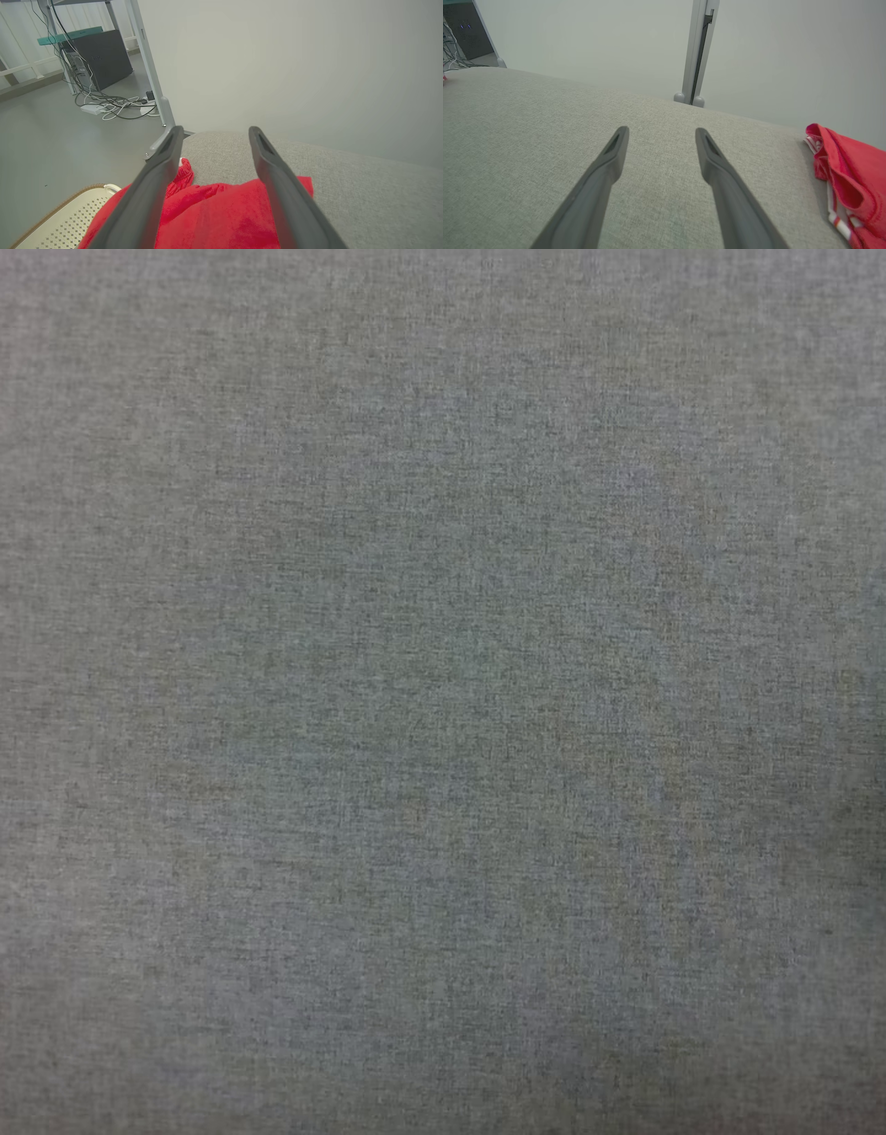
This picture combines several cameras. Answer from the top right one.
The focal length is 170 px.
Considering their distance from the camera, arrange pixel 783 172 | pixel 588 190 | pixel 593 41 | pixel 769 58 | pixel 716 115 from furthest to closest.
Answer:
pixel 593 41, pixel 769 58, pixel 716 115, pixel 783 172, pixel 588 190

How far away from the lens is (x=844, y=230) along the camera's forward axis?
131mm

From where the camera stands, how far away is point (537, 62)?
0.762 metres

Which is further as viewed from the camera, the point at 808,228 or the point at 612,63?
the point at 612,63

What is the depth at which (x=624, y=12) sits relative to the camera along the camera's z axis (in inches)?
20.10

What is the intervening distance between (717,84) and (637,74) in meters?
0.282

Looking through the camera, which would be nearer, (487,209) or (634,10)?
(487,209)

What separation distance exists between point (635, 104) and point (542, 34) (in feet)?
2.154

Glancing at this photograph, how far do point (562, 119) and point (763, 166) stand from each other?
27.0 centimetres

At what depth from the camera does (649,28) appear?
1.679ft

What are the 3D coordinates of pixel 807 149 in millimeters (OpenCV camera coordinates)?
(200, 38, 226)

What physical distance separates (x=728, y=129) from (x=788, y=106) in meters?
0.373

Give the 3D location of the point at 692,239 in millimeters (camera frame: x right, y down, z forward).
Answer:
(23, 90, 128)

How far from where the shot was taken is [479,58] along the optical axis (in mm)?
1465

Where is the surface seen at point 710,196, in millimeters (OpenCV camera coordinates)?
(44, 70, 157)

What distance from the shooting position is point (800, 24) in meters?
0.386

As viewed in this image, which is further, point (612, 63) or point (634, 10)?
point (612, 63)

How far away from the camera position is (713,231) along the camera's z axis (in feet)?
0.437

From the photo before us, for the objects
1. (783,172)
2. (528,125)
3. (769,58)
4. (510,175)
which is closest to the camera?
(510,175)

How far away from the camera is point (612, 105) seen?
11.20 inches

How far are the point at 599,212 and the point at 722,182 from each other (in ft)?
0.168

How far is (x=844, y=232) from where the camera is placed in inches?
5.13

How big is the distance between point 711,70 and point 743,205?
1.684ft
